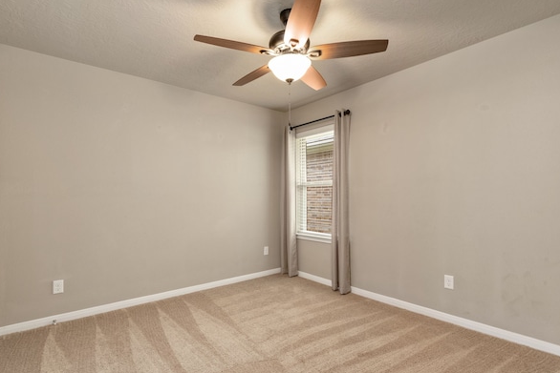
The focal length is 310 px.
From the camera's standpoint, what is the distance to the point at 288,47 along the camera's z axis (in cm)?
204

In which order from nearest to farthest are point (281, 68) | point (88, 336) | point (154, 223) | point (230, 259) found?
point (281, 68)
point (88, 336)
point (154, 223)
point (230, 259)

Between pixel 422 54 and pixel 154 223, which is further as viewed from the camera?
pixel 154 223

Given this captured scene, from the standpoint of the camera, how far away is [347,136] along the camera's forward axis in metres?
3.70

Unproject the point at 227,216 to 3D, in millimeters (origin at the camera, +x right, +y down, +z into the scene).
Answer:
(-694, 397, 4047)

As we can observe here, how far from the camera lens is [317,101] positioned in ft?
13.8

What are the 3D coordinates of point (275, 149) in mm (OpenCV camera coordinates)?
(-66, -556, 4597)

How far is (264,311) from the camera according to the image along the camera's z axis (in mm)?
3091

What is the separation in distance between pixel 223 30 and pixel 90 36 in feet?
3.62

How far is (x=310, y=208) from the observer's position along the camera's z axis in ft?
14.6

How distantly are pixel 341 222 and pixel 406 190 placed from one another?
0.84 m

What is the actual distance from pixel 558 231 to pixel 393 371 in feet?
5.24

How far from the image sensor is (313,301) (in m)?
3.35

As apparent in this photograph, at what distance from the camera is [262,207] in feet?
14.5

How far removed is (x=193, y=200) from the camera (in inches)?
147

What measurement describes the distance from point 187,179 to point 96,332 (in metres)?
1.79

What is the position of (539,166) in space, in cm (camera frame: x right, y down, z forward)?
(198, -15, 236)

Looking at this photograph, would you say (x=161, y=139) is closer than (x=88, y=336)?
No

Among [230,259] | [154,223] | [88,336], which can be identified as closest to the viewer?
[88,336]

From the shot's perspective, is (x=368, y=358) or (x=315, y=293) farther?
(x=315, y=293)

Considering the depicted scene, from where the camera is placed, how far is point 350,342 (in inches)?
95.6

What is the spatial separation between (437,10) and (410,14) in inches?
7.0

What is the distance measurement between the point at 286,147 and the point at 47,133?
110 inches
